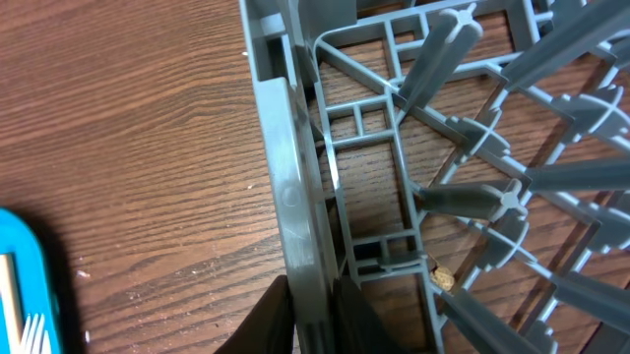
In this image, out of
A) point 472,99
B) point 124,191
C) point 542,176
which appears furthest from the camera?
point 124,191

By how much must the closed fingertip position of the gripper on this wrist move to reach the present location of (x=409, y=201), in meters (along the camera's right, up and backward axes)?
(0.051, 0.022, -0.072)

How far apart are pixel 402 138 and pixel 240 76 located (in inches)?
4.19

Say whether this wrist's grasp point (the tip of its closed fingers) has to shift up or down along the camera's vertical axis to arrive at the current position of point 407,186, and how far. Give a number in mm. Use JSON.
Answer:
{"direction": "up", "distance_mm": 29}

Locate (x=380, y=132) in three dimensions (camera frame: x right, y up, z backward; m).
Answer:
(0.037, 0.024, -0.174)

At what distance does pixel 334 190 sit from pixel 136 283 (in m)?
0.14

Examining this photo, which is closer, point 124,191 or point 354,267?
point 354,267

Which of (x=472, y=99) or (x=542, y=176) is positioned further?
(x=472, y=99)

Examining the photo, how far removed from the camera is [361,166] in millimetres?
187

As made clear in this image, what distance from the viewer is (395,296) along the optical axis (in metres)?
0.18

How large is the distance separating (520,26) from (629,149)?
0.08m

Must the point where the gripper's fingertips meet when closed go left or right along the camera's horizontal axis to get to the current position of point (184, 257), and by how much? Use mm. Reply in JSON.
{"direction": "left", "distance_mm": 79}

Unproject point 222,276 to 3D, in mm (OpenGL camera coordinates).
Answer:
(-54, -61, -193)

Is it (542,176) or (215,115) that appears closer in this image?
(542,176)

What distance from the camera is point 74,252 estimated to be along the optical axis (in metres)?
0.20

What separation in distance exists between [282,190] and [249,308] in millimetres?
132

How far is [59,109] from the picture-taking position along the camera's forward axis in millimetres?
215

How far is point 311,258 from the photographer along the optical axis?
0.271 ft

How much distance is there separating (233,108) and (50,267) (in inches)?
6.26

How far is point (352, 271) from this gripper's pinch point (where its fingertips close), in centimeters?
7.8

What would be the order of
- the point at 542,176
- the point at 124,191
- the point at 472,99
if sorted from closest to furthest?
the point at 542,176, the point at 472,99, the point at 124,191

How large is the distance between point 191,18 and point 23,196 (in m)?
0.17

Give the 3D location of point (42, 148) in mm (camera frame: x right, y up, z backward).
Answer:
(-182, 18, -214)

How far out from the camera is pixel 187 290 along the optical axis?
0.20 meters

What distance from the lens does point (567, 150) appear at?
0.566ft

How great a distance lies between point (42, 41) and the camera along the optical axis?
0.722 ft

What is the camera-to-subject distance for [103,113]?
21.0 cm
